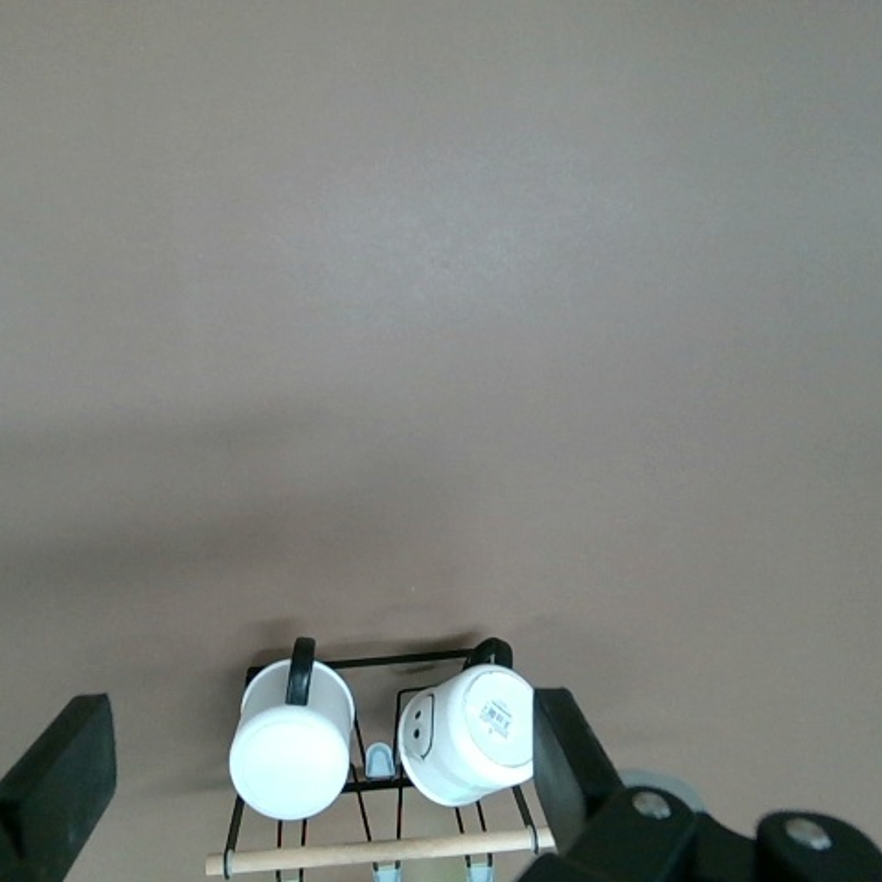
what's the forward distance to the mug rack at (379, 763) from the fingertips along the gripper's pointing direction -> 35.7 centimetres.
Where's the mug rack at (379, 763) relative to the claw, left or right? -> Right.
